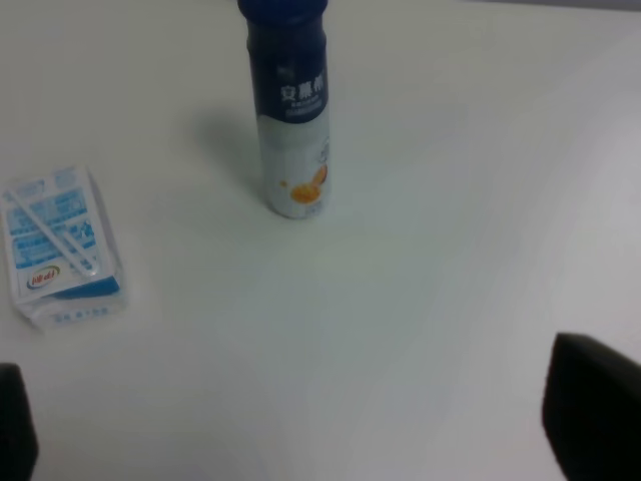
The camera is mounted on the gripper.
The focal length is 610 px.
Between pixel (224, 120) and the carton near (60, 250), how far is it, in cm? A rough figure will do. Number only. 18
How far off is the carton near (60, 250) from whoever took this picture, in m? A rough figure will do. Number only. 0.41
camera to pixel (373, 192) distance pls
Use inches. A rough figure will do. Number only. 19
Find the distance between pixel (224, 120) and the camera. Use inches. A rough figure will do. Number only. 21
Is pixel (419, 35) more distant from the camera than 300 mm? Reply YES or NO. YES.
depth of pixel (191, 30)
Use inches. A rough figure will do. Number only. 23
